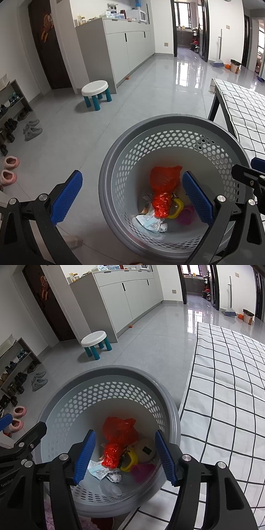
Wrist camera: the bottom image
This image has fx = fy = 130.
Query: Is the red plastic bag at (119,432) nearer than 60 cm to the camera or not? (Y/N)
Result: Y
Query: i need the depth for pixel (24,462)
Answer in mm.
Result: 54 mm.
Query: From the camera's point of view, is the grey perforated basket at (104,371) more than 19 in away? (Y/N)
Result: N
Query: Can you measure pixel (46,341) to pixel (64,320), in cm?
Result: It's about 64.8 cm.
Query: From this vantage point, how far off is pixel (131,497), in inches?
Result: Somewhere near 4.1 in.
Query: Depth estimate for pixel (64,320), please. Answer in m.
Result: Roughly 1.495 m from the viewpoint.
